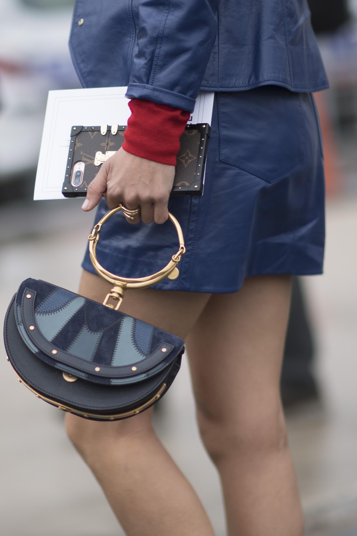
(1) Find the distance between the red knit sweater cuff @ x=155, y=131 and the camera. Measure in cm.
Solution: 102.3
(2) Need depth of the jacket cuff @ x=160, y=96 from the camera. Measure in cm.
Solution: 101.6
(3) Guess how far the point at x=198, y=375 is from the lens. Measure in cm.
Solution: 125.2
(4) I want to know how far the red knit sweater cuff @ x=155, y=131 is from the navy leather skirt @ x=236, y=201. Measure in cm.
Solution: 13.7
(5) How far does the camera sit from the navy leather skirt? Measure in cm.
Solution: 108.6
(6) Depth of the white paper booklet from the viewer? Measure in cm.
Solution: 112.3
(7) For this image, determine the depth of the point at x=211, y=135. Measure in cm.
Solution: 107.8
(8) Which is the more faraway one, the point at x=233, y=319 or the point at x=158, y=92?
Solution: point at x=233, y=319
